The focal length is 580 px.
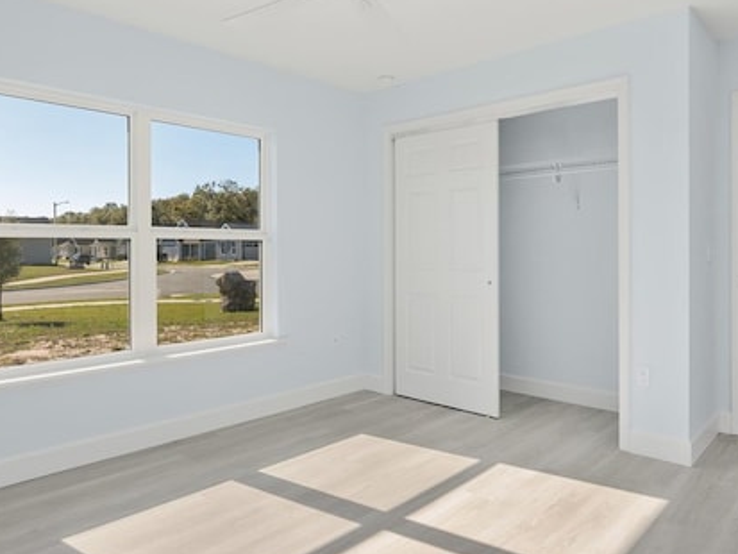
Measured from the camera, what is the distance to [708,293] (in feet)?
11.8

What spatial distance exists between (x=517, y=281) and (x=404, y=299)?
98 cm

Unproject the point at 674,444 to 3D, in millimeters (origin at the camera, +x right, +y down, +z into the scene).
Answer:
(1776, 964, 3336)

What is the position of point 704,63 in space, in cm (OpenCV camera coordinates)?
(210, -133, 343)

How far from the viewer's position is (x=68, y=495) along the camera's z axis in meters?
3.05

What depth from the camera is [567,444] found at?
12.1ft

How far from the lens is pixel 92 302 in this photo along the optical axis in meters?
3.63

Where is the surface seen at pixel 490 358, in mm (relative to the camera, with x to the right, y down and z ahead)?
(919, 604, 4338)

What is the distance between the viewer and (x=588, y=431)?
3.89m

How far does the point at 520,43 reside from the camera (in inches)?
150

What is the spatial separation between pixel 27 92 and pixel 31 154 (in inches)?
13.7

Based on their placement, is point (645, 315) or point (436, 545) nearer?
point (436, 545)

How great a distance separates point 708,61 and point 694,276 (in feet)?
4.59

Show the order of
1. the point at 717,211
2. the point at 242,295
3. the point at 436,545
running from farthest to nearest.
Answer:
the point at 242,295 > the point at 717,211 > the point at 436,545

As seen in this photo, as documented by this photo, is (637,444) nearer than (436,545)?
No

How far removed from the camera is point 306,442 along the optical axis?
382cm

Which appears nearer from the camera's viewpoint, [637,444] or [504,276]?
[637,444]

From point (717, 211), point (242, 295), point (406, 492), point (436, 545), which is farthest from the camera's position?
point (242, 295)

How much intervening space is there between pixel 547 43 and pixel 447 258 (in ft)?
5.72

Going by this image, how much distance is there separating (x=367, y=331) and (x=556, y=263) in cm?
173

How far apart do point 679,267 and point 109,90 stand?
140 inches

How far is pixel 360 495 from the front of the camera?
9.86 feet

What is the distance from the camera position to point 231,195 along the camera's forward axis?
431 cm
